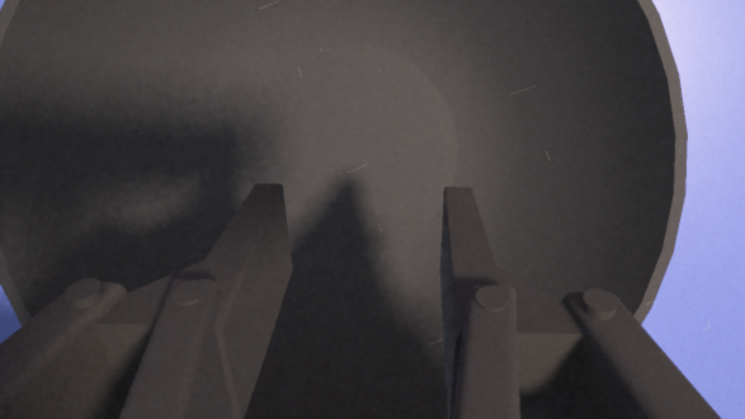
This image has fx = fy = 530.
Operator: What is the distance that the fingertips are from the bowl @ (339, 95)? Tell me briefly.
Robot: My estimate: 0.073 metres.
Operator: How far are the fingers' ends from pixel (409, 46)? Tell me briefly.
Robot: 0.080 metres, roughly.
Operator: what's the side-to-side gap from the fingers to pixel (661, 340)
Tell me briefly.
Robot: For pixel (661, 340): 0.101 metres right.
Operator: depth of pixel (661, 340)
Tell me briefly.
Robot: Roughly 0.192 metres.
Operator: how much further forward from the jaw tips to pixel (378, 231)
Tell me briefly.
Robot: Approx. 0.055 metres.
